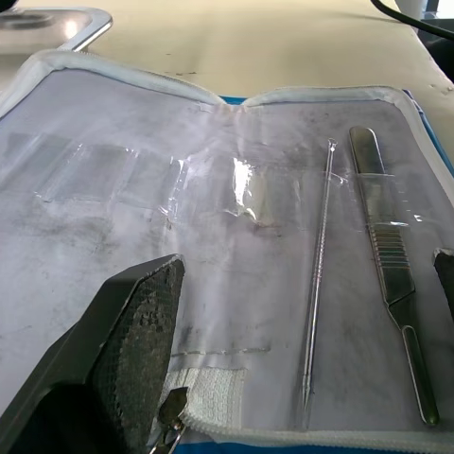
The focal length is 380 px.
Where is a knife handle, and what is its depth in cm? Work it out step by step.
Pixel: (427, 402)
Endpoints: (407, 326), (432, 425)
Span in pixels = √((432 − 407)² + (425 − 326)²) = 102 px
Physical span ≈ 2.3 cm
Distance from the camera = focal length × physical span ÷ span in pixels = 380 × 2.3 ÷ 102 = 8.6 cm
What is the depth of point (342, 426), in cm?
7.7
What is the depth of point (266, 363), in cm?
8.7
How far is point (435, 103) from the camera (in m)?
0.190
